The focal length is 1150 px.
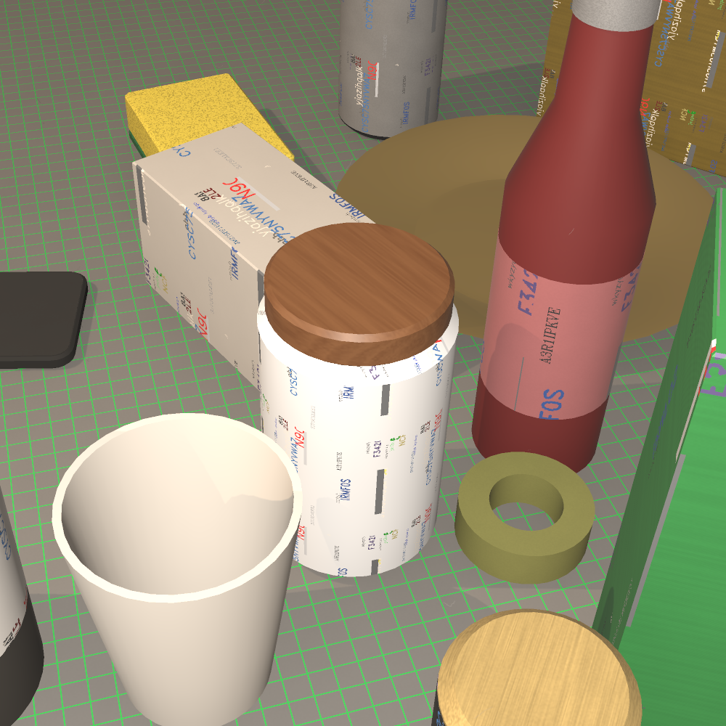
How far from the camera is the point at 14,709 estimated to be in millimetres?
426

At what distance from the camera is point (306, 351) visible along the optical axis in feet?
1.324

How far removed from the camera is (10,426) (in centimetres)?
54.3

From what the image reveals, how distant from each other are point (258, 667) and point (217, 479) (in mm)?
70

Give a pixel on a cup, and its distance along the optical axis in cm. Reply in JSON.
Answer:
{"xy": [183, 539], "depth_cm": 44.7}

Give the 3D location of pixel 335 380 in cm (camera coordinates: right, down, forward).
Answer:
(-1.0, 0.6, 40.4)

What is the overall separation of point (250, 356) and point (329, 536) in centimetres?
12.7

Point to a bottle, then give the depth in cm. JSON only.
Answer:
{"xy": [570, 246], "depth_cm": 43.9}

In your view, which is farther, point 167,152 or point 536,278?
point 167,152

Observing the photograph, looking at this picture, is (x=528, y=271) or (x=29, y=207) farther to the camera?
(x=29, y=207)

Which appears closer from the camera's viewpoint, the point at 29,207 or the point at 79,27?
the point at 29,207

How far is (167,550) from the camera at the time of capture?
0.447 metres

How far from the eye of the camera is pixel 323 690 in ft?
1.457

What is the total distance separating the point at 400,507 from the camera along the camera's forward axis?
455mm

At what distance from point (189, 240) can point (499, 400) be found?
0.561 ft

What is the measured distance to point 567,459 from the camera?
1.709ft

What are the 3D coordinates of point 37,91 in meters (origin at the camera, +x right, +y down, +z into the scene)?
(-0.219, -0.183, 0.774)

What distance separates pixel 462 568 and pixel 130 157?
0.365 metres

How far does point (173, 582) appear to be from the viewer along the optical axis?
458 mm
